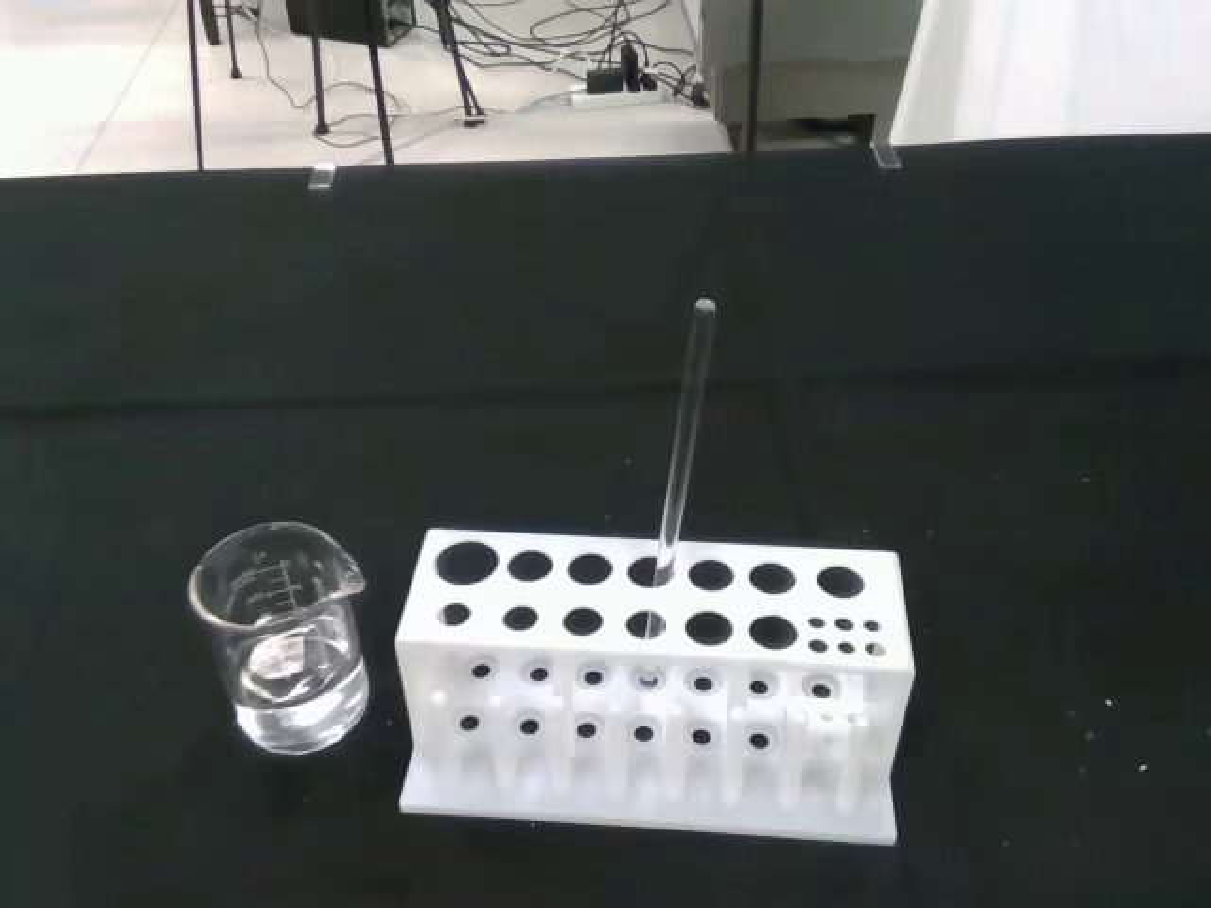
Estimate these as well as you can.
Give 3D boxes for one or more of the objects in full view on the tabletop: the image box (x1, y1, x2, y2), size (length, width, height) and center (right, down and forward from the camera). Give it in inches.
1. glass beaker: [189, 522, 369, 755]; [2.7, 2.6, 3.9]; [-6.0, 3.6, 22.2] in

